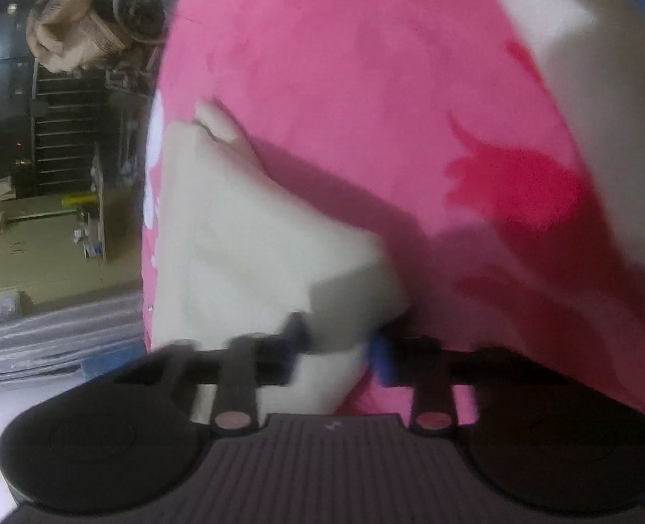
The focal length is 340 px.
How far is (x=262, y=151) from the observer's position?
0.608 feet

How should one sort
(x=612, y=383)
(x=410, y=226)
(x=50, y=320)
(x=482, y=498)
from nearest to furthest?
1. (x=482, y=498)
2. (x=612, y=383)
3. (x=410, y=226)
4. (x=50, y=320)

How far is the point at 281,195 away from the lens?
0.507 ft

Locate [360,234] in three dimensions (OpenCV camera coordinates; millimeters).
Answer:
(14, -10, 123)

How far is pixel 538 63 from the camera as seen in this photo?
0.248 ft

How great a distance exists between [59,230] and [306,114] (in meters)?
2.507

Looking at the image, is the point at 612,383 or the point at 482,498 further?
the point at 612,383

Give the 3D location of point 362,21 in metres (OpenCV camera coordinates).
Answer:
(0.017, -0.106, 0.124)

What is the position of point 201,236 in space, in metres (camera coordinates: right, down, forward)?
(-0.076, -0.015, 0.206)

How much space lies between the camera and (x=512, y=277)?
0.097 metres

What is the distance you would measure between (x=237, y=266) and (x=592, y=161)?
0.534 feet

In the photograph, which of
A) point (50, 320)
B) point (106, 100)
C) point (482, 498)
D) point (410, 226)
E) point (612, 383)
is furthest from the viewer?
point (106, 100)

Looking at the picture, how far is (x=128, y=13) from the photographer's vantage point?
3.446 ft

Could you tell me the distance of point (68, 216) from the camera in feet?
6.565

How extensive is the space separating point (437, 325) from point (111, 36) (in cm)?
163.9

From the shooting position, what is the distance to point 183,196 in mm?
225

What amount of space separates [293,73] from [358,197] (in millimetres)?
82

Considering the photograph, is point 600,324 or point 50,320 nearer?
point 600,324

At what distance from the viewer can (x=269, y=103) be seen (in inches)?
7.10

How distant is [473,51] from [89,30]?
1638mm

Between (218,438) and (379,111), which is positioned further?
(379,111)

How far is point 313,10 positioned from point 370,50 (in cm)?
5.1

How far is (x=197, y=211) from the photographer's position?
20.8 cm
